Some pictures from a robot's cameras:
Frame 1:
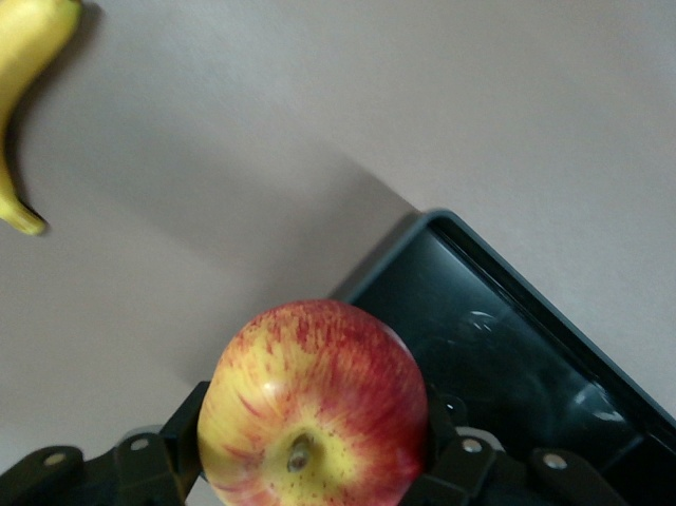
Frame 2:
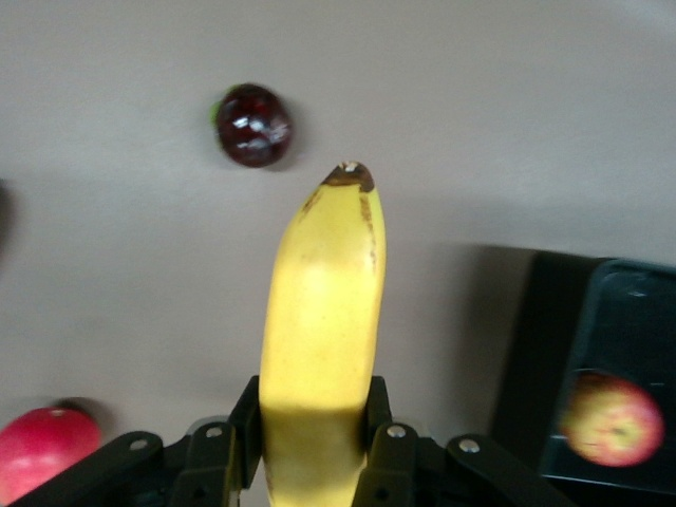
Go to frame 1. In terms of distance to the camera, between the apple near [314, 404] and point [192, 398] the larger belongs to point [192, 398].
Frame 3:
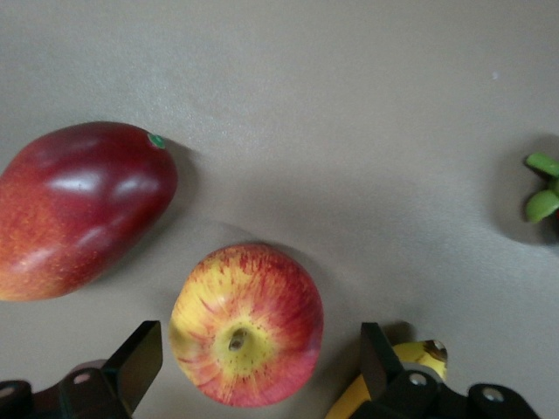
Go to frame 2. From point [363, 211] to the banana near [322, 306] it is 3.3 centimetres.
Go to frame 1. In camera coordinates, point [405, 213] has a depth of 33.5 centimetres.
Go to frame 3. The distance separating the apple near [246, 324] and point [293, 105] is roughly 12.1 centimetres.
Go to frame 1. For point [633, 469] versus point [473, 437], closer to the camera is point [473, 437].
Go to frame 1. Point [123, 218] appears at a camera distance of 34.4 centimetres.
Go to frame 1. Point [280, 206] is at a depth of 33.7 centimetres.
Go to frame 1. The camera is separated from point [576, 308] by 34.6 centimetres.
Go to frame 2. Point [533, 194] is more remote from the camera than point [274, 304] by 22.9 centimetres.
